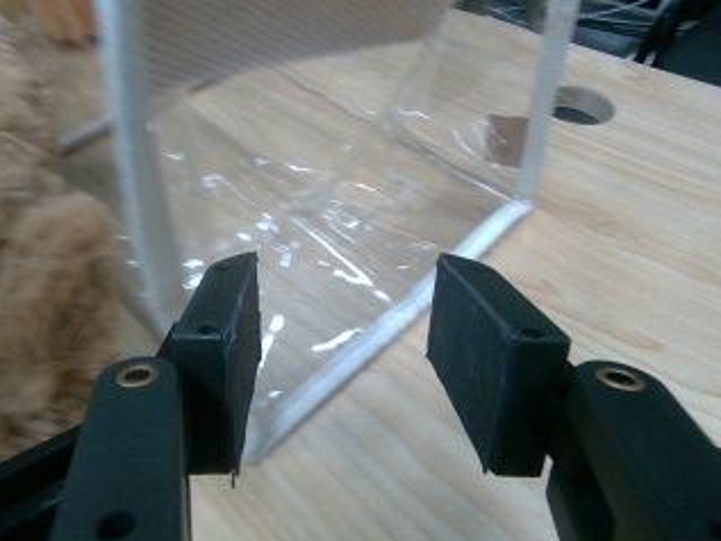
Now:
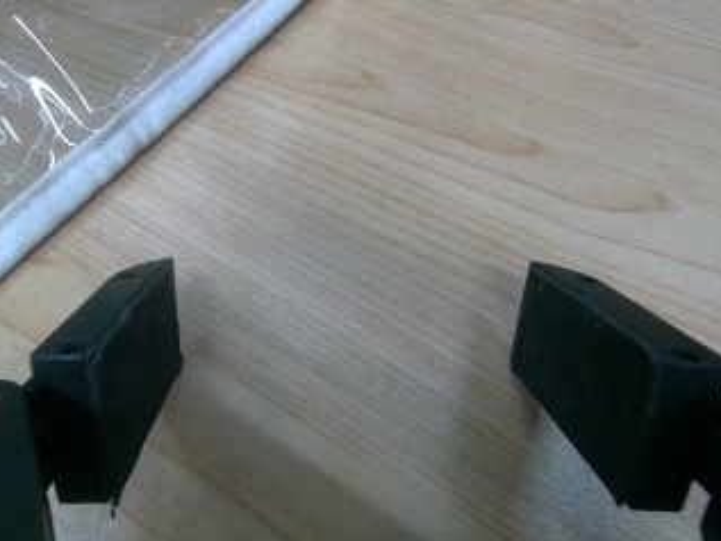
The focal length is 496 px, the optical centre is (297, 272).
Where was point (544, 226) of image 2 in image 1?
hidden
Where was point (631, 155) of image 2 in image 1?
out of view
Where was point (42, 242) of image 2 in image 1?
[367, 359]
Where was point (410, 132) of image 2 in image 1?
[576, 325]
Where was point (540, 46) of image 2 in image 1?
[660, 278]
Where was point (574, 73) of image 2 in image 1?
[683, 300]
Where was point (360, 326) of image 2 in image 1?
hidden
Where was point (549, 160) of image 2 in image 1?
[665, 355]
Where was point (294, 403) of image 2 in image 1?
hidden
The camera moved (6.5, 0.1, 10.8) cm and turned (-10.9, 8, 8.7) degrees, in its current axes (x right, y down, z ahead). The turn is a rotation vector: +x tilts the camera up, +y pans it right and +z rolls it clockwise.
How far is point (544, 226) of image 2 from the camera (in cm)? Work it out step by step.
Match in image 1: hidden, so can't triangulate
Depth by eye ≈ 12.2 cm
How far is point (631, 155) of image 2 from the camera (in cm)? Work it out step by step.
Match in image 1: out of view, so can't triangulate
Depth by eye ≈ 13.3 cm
